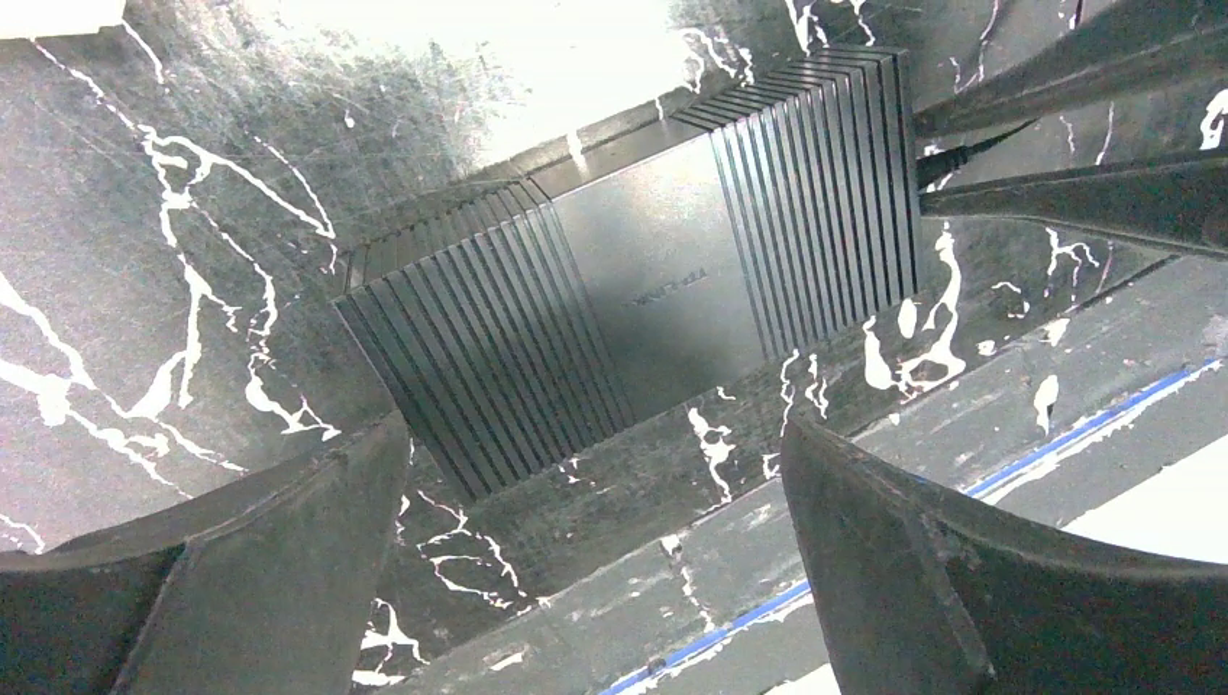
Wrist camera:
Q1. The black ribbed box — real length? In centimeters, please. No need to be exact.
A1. approximately 14 cm

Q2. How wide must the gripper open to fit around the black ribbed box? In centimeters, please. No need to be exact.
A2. approximately 7 cm

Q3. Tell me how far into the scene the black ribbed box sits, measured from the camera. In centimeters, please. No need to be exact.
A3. approximately 15 cm

